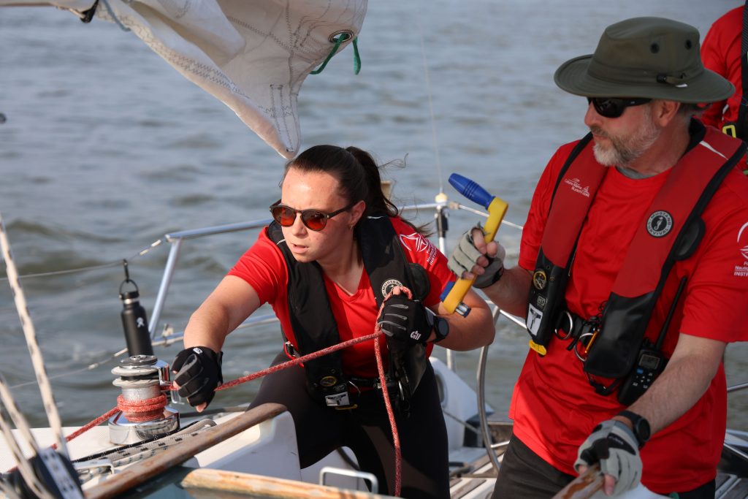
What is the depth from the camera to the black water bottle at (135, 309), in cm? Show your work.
Opposite edges: (124, 259), (141, 355)
True span across the view ≈ 24.0 cm
Apparent span = sqrt((141 - 124)^2 + (355 - 259)^2) = 97 px
Focal length ≈ 2600 px
Distance = focal length * true span / apparent span = 2600 * 24.0 / 97 = 643.3 cm
